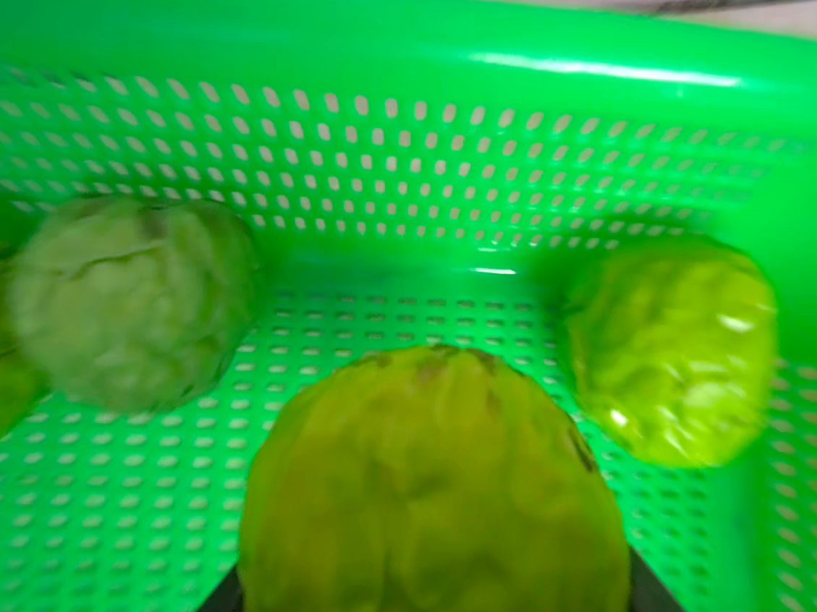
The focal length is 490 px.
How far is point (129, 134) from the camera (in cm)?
12.5
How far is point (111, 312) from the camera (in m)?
0.123
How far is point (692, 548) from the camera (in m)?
0.187
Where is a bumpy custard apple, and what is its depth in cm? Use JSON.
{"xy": [358, 577], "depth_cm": 6.1}
